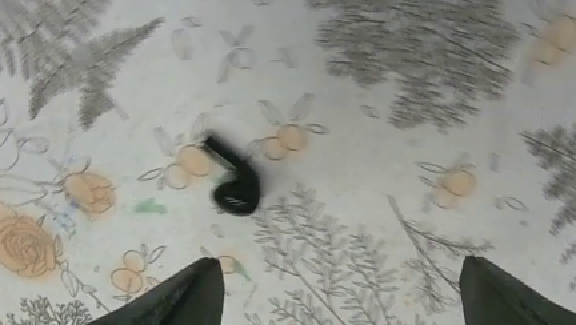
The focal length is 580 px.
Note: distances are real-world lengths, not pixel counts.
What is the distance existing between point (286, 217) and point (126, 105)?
0.226ft

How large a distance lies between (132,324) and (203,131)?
0.381 ft

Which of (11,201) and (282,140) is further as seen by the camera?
(11,201)

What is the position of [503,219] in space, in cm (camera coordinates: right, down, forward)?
(7.8, 2.0, 20.3)

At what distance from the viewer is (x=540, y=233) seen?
0.20 m

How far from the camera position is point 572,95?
185 millimetres

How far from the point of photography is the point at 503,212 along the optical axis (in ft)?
0.66

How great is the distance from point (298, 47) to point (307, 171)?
44mm

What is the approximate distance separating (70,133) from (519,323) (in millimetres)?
174

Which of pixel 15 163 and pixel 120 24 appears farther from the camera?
pixel 15 163

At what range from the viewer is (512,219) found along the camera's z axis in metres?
0.20

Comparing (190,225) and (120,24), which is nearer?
(120,24)

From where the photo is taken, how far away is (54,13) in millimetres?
203

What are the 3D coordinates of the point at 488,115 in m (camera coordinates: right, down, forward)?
(0.068, -0.016, 0.191)

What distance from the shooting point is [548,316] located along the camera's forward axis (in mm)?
94

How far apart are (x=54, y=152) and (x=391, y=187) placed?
4.87 inches

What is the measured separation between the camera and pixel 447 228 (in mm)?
207

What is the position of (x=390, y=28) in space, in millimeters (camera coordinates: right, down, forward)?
(33, -43, 187)

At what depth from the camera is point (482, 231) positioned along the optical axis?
8.09 inches

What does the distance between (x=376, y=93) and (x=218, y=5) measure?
59 millimetres

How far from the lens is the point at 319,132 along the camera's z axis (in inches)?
7.97
